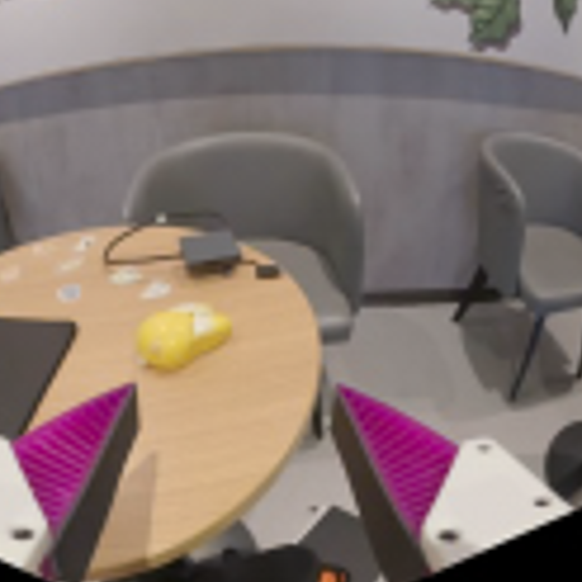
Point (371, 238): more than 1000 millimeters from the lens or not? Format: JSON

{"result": true}

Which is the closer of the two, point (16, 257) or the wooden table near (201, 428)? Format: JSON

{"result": "wooden table near (201, 428)"}

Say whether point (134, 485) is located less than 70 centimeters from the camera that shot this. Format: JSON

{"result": true}

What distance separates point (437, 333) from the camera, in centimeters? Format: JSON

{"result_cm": 166.7}

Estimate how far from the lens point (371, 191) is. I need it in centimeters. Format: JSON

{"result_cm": 152.7}

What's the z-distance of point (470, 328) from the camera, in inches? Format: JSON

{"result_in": 66.0}

